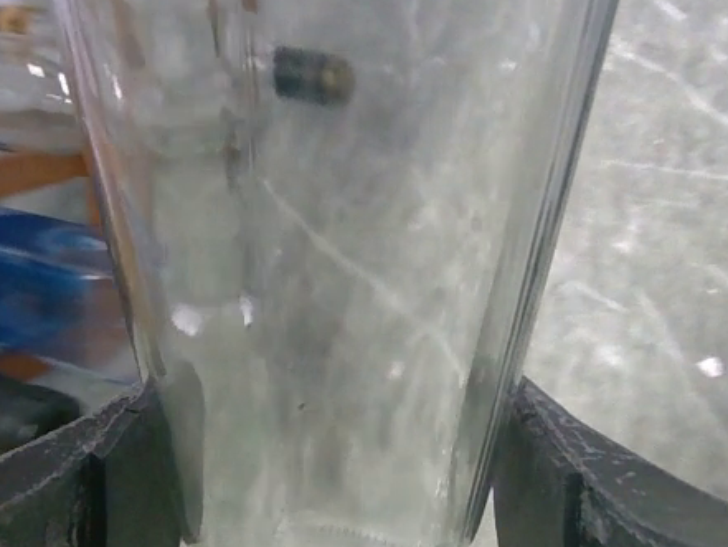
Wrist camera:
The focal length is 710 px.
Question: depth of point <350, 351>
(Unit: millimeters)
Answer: 108 millimeters

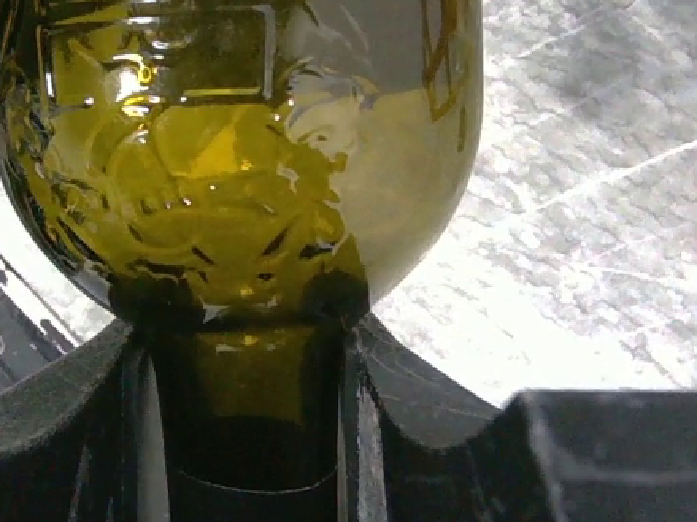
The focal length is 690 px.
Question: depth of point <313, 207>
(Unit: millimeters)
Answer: 99 millimeters

